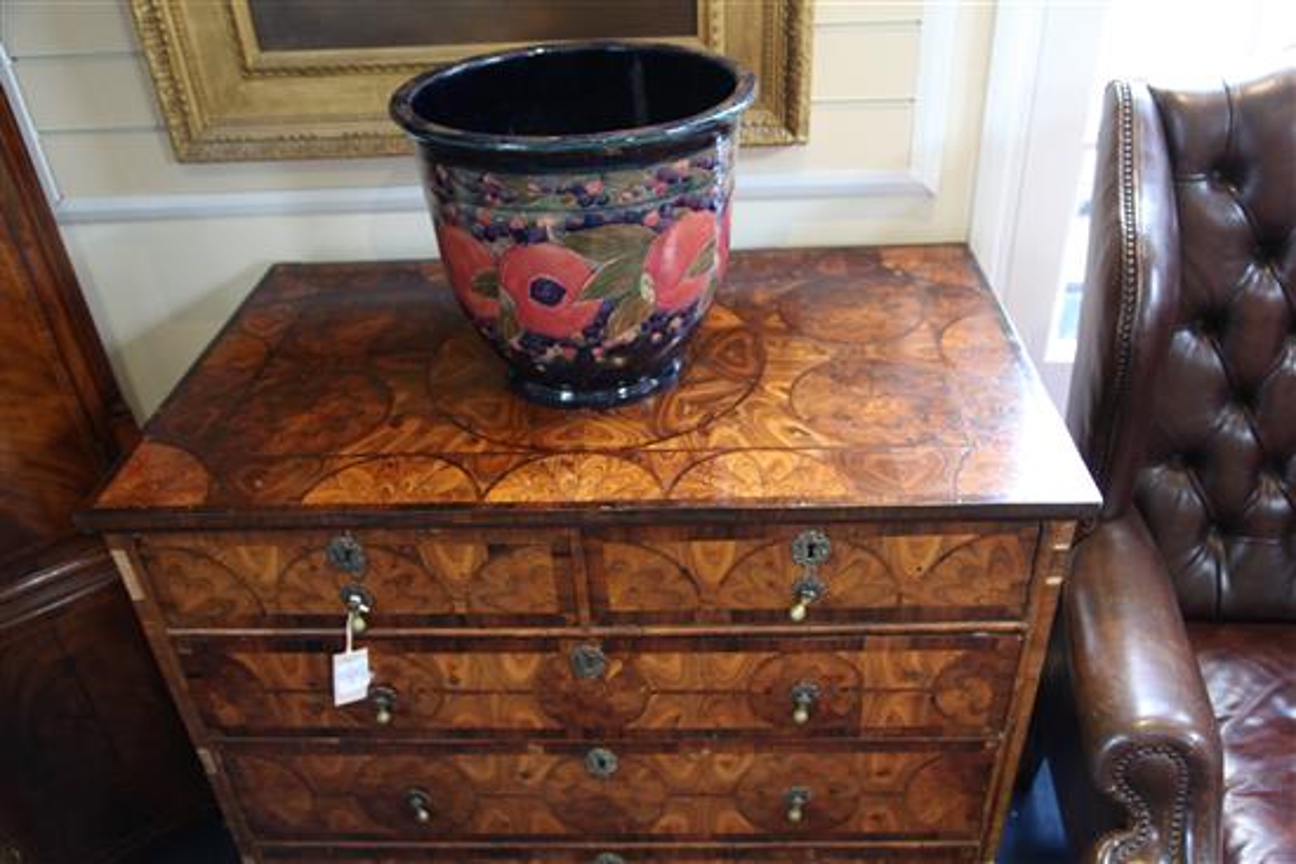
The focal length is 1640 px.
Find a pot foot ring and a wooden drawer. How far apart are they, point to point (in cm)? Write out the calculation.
Pot foot ring: pixel (599, 394), depth ≈ 167.0 cm
Wooden drawer: pixel (609, 683), depth ≈ 167.3 cm
Offset across the image ≈ 29.6 cm
Depth offset = 167.3 − 167.0 = 0.3 cm
Total distance = √(offset across the image² + depth offset²) = √(29.6² + 0.3²) = 29.6 cm
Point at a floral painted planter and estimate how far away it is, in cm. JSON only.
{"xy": [580, 208], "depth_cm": 150.1}
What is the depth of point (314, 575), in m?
1.605
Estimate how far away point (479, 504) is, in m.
1.542
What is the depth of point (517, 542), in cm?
156.9
